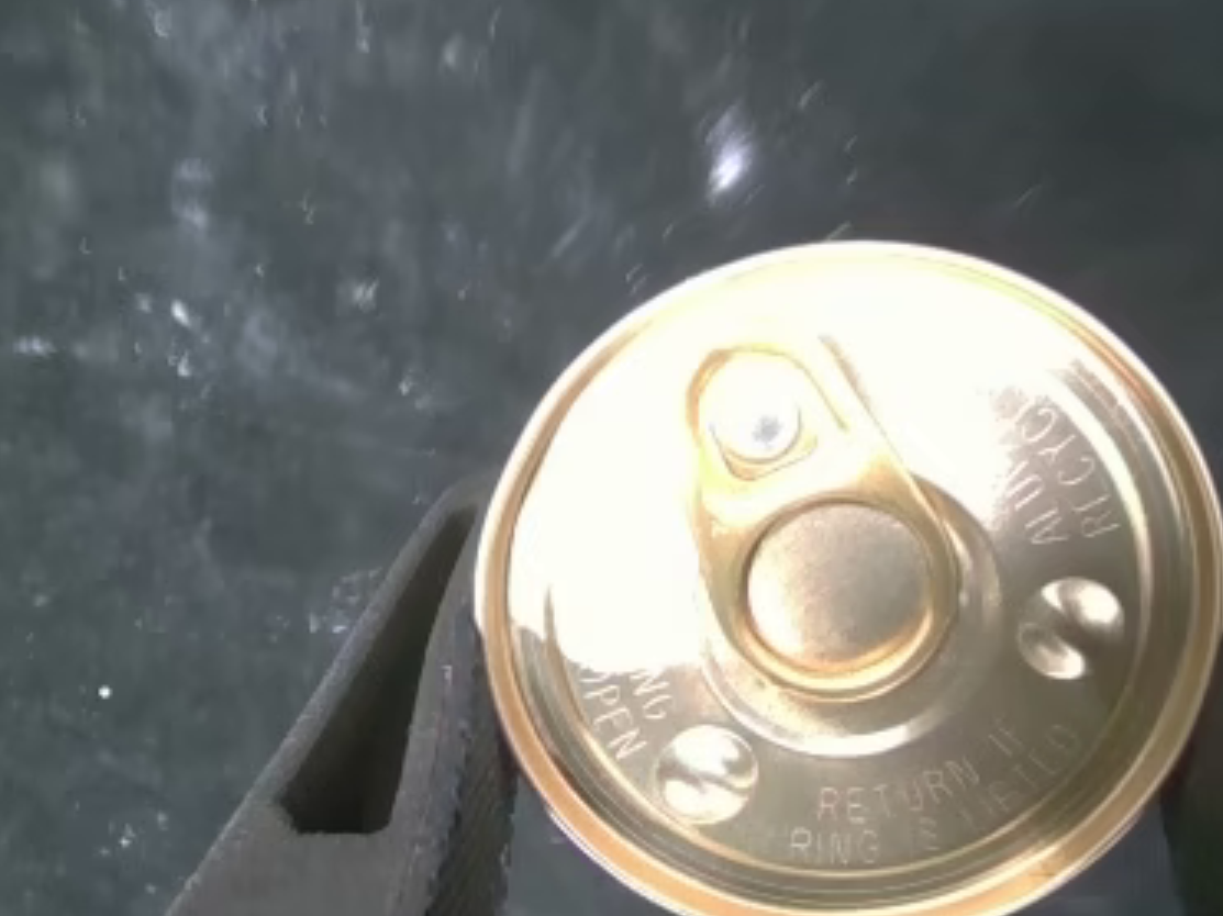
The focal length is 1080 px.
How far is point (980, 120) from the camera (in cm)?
13.5
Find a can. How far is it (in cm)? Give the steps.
Position in the image: (852, 574)
Opposite edges: (524, 432), (1176, 758)
Apparent span = √((1176 - 524)² + (758 - 432)²) = 729 px
True span ≈ 6.8 cm
Distance = focal length · true span / apparent span = 1080 · 6.8 / 729 = 10.1 cm
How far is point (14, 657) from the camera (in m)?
0.16
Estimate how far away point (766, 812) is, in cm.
10.1
